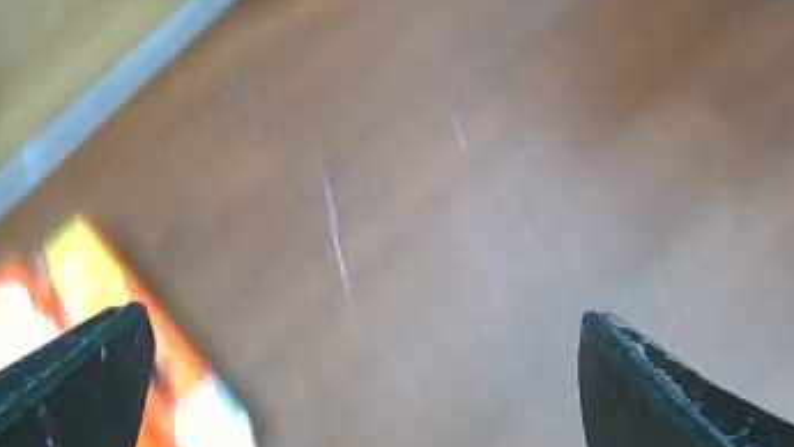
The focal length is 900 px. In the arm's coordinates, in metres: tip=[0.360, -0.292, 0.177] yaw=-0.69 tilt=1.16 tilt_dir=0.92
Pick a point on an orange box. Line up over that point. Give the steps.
Orange box: pixel (199, 443)
Spot straight below the gripper: (415, 408)
Gap right in the image ≈ -0.068 m
Gap up in the image ≈ -0.012 m
Image right, in the arm's axes = (cos(yaw), sin(yaw)) = (cos(-0.69), sin(-0.69)) = (0.771, -0.637)
Image up, in the arm's axes = (-sin(yaw), cos(yaw)) = (0.637, 0.771)
Move = gap right × image right + gap up × image up = -0.068 × (0.771, -0.637) + (-0.012) × (0.637, 0.771) = (-0.060, 0.034) m
Target = tip + move = (0.360, -0.292) + (-0.060, 0.034) = (0.300, -0.258) m
Distance to move = √((-0.060)² + 0.034²) = 0.069 m
Lined up before the move (within 0.02 m)? 0.069 ≥ 0.02, so no
